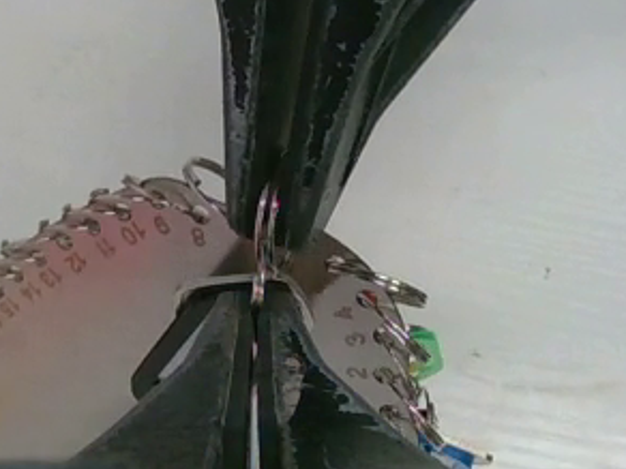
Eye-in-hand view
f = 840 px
Q1. Estimate how far the surface at (416, 116) lies from the surface at (217, 420) in the physical scene.
A1. 0.248 m.

Q2. The surface at (200, 255) is how far from the camera?
A2. 0.164 m.

Q3. I want to know how far the surface at (46, 339) is from the camera.
A3. 0.174 m.

Q4. Which has more distance from the camera: the surface at (217, 420) or the surface at (125, 292)?
A4. The surface at (125, 292).

